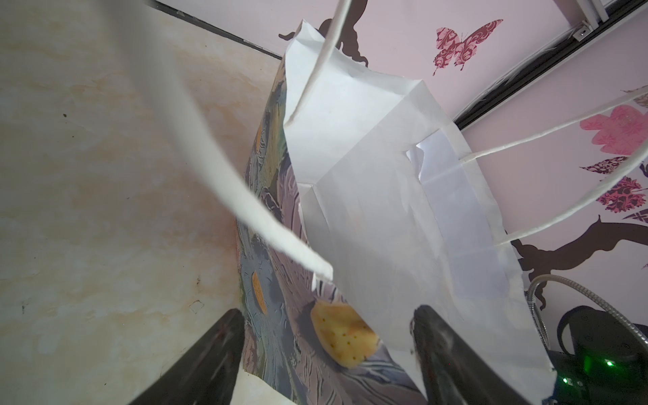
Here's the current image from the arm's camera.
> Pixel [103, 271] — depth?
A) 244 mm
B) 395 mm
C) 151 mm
A
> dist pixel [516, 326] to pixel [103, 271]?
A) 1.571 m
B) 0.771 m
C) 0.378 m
C
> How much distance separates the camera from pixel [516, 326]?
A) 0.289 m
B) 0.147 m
B
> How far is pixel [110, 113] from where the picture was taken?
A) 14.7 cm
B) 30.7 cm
B
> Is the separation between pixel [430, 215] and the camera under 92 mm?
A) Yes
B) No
B
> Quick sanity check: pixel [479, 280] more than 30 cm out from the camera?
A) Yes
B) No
B
